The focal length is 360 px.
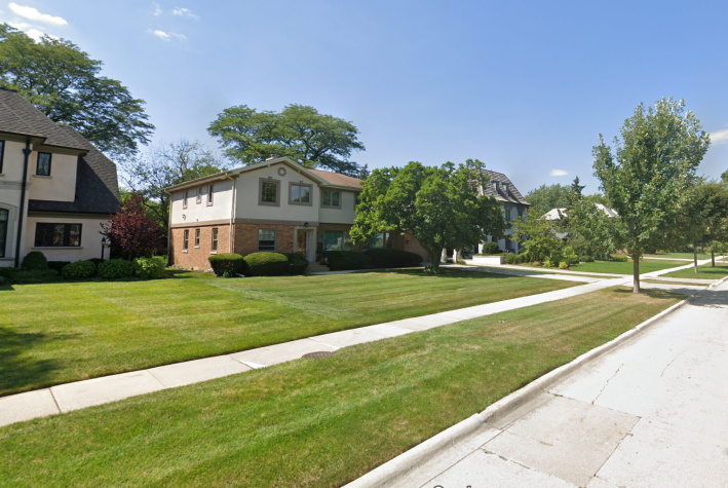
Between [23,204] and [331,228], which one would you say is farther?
[331,228]

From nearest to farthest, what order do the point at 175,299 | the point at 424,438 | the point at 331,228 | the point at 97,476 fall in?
1. the point at 97,476
2. the point at 424,438
3. the point at 175,299
4. the point at 331,228

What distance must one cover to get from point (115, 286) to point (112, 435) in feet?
40.3

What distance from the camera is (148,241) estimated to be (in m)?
18.0

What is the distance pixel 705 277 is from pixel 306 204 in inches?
1044

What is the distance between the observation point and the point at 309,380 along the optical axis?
5.29 meters

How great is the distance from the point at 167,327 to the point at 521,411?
23.9ft

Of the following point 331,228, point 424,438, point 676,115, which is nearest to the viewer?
point 424,438

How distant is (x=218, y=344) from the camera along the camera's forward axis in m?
6.89

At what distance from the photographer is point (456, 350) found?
6770 millimetres

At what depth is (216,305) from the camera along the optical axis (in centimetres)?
1060

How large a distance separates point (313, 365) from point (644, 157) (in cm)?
1583

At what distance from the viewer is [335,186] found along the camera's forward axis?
24484 millimetres

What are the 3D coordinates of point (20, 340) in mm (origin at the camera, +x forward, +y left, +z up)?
(6660, 6379, -1790)

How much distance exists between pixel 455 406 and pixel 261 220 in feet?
59.7

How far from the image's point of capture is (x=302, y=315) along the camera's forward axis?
963 centimetres

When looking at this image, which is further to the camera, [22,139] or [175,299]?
[22,139]

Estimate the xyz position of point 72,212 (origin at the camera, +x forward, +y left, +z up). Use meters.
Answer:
(18.44, 14.97, 1.63)

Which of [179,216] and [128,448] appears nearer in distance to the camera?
[128,448]

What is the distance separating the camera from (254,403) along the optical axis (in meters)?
4.48

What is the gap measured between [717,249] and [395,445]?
4335 centimetres

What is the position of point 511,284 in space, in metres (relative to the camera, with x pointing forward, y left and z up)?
(17.97, -7.40, -2.00)

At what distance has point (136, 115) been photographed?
1353 inches
